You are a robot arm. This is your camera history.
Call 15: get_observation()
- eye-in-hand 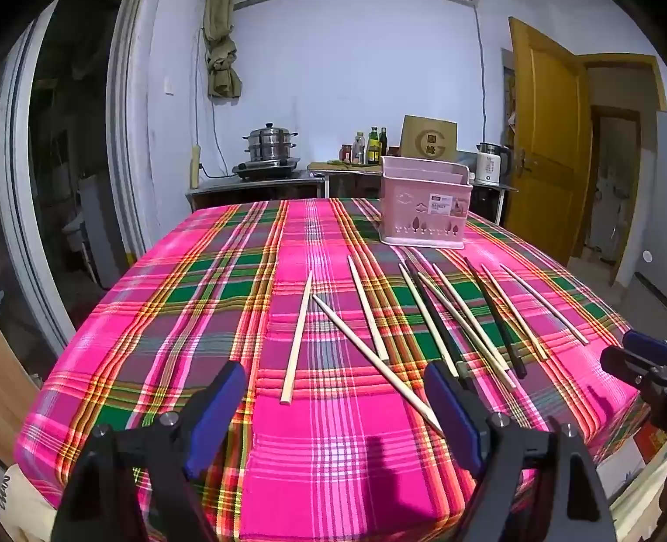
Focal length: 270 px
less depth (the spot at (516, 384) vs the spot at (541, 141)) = spot at (516, 384)
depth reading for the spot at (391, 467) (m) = 0.123
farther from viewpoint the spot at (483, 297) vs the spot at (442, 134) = spot at (442, 134)
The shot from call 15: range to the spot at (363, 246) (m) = 0.413
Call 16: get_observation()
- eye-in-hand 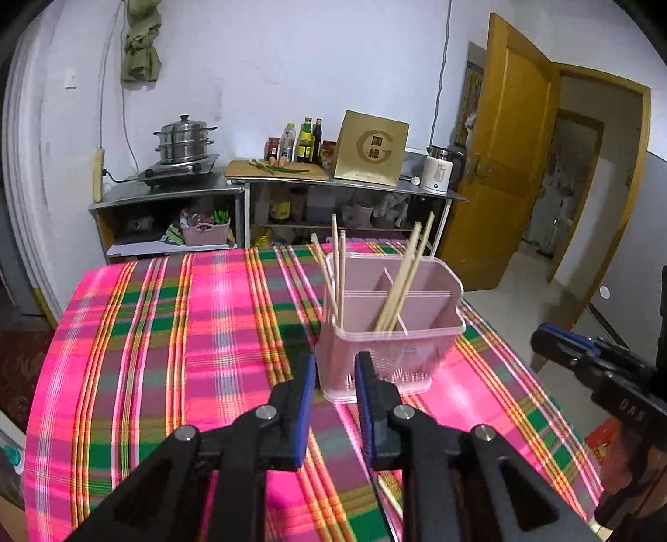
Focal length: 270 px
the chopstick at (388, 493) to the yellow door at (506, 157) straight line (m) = 1.778
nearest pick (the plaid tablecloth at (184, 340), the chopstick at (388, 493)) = chopstick
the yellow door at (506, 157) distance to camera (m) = 1.307
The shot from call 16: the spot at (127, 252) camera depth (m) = 0.986
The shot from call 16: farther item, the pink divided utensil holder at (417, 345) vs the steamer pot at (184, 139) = steamer pot
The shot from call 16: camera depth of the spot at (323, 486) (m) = 0.195
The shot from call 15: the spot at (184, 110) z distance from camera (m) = 1.061
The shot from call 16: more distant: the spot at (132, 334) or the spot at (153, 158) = spot at (153, 158)
